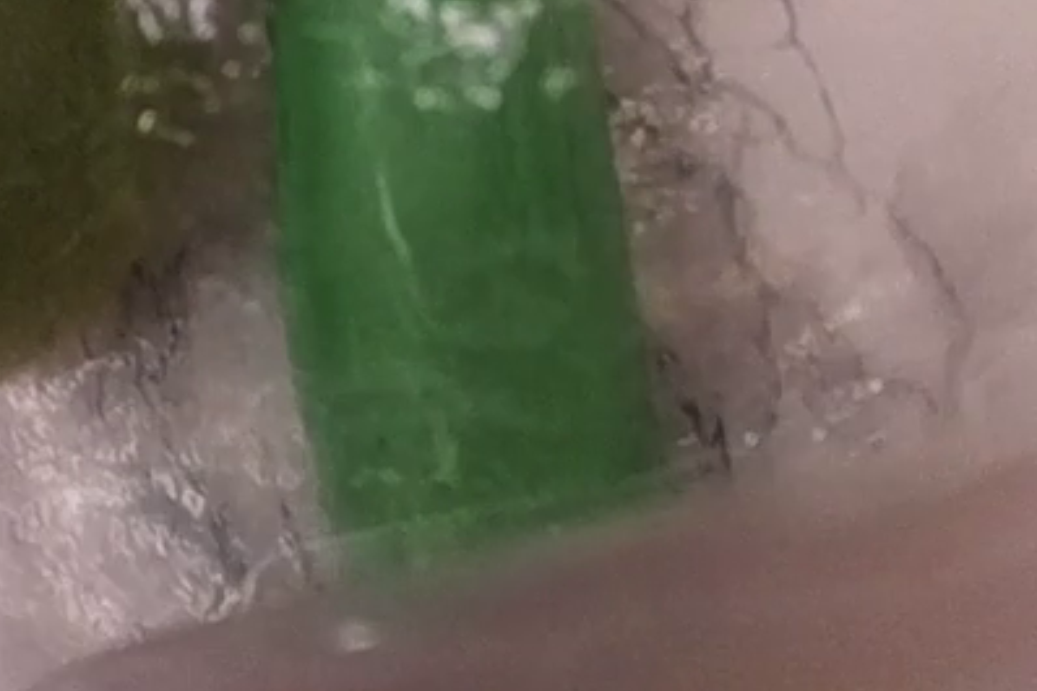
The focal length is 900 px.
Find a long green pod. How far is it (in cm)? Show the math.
Pixel: (465, 329)
Edges: (279, 102), (595, 52)
Size in the image = sqrt((595 - 279)**2 + (102 - 52)**2) = 320 px
Real size ~ 3.7 cm
Depth = focal length * real size / size in the image = 900 * 3.7 / 320 = 10.4 cm
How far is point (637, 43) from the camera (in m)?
0.10
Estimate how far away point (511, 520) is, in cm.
9.7
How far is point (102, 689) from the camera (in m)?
0.10
